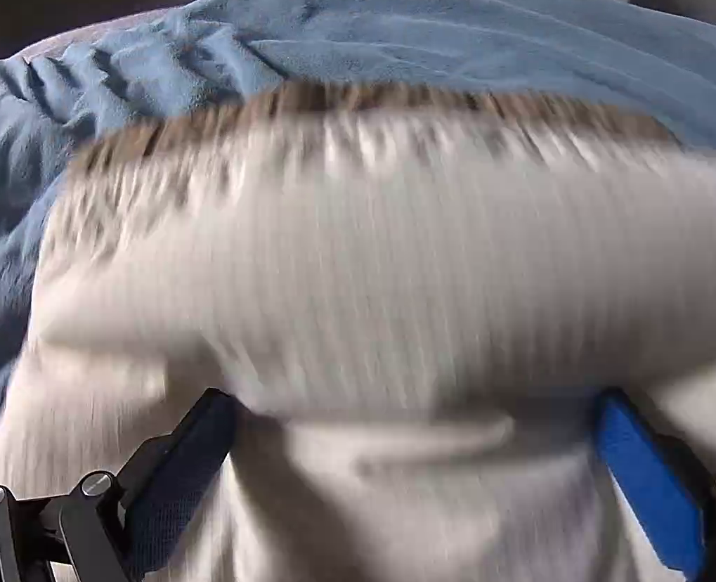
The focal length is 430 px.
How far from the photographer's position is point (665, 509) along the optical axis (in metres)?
0.062

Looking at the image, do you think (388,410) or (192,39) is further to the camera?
(192,39)

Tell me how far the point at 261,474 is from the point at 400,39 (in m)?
0.403

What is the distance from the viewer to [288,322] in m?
0.096

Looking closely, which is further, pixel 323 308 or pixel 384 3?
pixel 384 3

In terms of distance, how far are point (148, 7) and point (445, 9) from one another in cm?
139.2

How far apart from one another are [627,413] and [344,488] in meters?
0.073

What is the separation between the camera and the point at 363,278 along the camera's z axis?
0.093 metres

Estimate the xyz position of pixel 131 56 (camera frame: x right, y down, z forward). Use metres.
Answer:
(-0.262, -0.253, 0.383)

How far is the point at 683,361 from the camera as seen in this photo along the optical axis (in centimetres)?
9.2

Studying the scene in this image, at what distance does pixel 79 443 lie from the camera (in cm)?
10.4

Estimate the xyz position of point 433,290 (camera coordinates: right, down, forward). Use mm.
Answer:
(16, 0, 91)

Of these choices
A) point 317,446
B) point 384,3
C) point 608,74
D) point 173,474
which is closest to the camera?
point 173,474

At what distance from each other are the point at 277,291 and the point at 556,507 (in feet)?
0.288

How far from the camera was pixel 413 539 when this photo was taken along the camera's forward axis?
0.095 metres

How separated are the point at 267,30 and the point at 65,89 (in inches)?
9.41

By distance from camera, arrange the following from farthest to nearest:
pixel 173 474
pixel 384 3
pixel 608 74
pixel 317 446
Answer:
pixel 384 3 > pixel 608 74 > pixel 317 446 > pixel 173 474

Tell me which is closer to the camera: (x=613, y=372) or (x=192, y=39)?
(x=613, y=372)

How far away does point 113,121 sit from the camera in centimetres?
30.6

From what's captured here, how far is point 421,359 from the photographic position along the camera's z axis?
94 millimetres

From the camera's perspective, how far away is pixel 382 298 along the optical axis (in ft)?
0.304

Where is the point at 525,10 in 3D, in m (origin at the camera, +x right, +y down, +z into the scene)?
(0.168, -0.297, 0.361)

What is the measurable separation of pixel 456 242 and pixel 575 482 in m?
0.071
